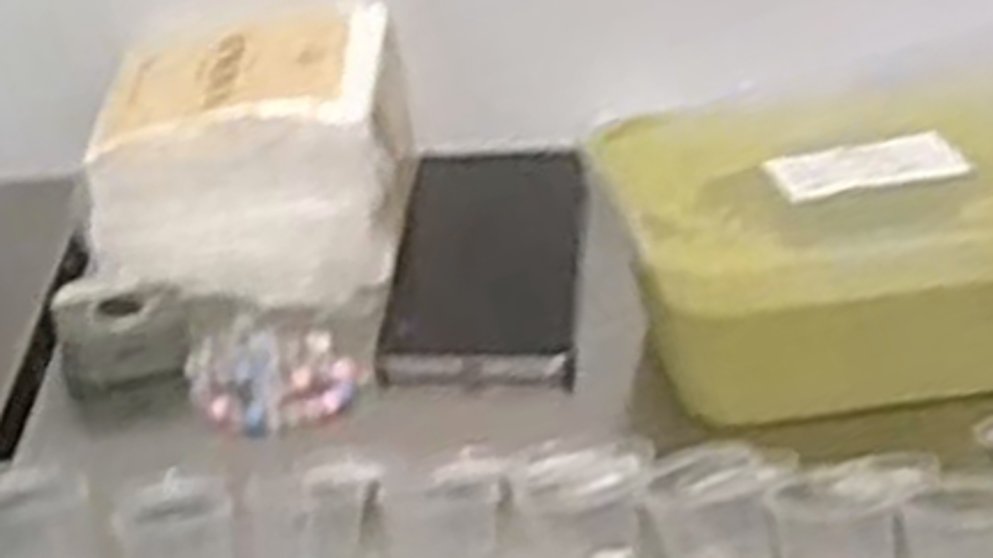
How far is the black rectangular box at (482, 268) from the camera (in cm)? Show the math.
Endpoints: (482, 153), (482, 386)
Real size ≈ 9.5 cm
Size in the image = 386 − 153 = 233 px
Focal length ≈ 1760 px
Depth = focal length × real size / size in the image = 1760 × 9.5 / 233 = 71.8 cm
